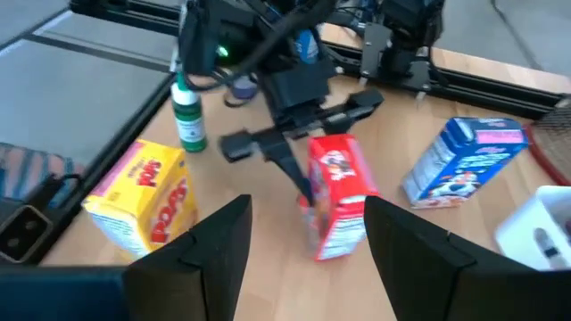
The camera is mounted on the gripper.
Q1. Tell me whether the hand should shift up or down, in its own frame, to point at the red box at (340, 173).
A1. Down.

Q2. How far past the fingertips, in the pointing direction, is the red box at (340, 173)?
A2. 118 mm.

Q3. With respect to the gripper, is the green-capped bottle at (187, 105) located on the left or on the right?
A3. Left.

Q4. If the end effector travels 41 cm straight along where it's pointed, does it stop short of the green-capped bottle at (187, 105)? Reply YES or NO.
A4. NO.

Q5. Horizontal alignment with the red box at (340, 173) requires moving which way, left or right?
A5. Right.

